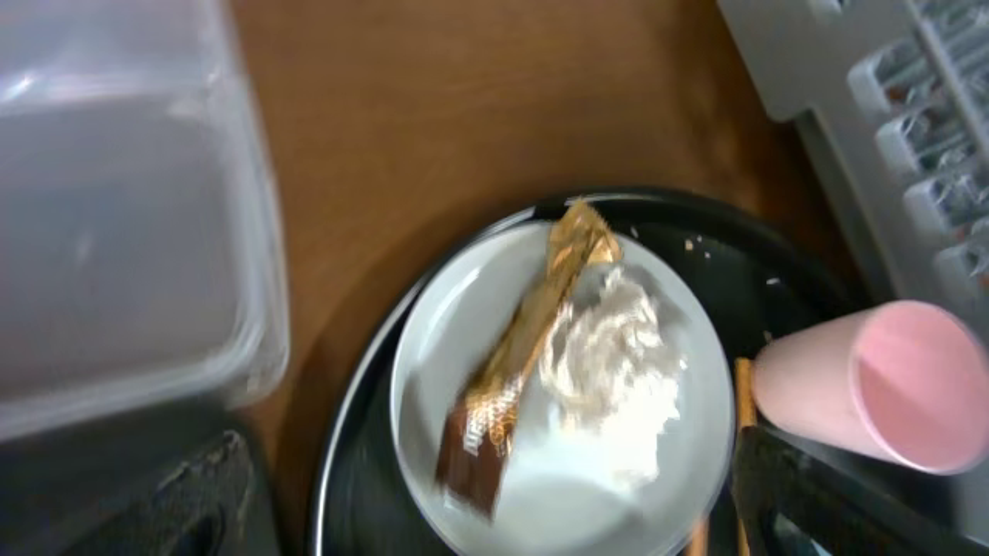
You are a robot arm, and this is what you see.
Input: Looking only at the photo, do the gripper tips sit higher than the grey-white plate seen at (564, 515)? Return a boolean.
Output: True.
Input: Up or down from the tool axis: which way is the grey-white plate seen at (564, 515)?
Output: To aim directly at the grey-white plate seen at (564, 515), the end effector must shift, in its own frame, down.
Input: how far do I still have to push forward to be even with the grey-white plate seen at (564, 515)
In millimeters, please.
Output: Around 112 millimeters to go.
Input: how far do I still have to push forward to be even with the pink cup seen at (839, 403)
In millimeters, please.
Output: Around 112 millimeters to go.
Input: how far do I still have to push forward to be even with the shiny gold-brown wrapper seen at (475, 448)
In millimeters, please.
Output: Around 105 millimeters to go.
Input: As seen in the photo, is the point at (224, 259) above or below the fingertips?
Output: The point at (224, 259) appears above the fingertips in the photo.
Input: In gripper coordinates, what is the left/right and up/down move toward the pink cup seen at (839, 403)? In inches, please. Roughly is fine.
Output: The alignment correction needed for the pink cup seen at (839, 403) in the gripper's frame is 6 inches to the right and 3 inches down.
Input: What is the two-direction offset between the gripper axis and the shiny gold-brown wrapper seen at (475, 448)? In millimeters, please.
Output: The gripper should go 9 millimeters to the left and 102 millimeters down.
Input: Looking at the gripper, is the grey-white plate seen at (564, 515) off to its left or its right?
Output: My answer: right.
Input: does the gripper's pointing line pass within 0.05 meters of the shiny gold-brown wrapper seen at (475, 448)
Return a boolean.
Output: false
